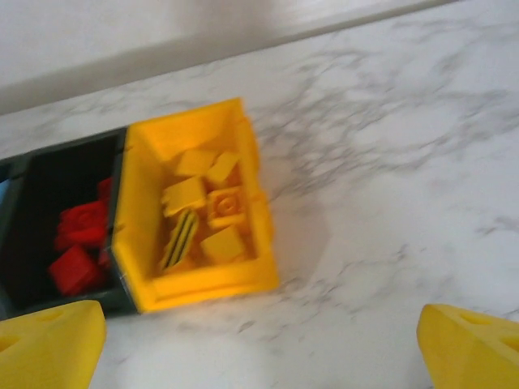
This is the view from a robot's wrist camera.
| the red lego at (x=76, y=275) horizontal side vs hand | Left |
| TCP to the red lego at (x=76, y=275) along tool axis | 169 mm |
| the yellow lego at (x=186, y=194) along-axis distance ahead of gripper | 223 mm |
| fingertips to the yellow bin at (x=216, y=129) along approach axis | 262 mm |
| the yellow brick at (x=224, y=247) forward separation from fingertips along the gripper's pointing direction | 169 mm |
| end effector lateral offset to the yellow brick at (x=224, y=247) | Left by 34 mm |
